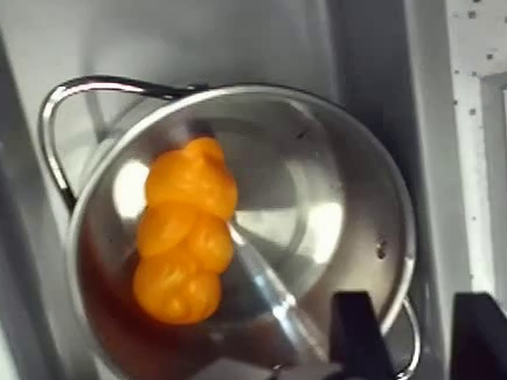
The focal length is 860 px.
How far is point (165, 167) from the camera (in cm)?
31.2
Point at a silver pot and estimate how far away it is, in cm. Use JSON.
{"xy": [323, 221], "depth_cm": 34.7}
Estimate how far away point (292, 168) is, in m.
0.339
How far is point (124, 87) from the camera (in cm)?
30.4
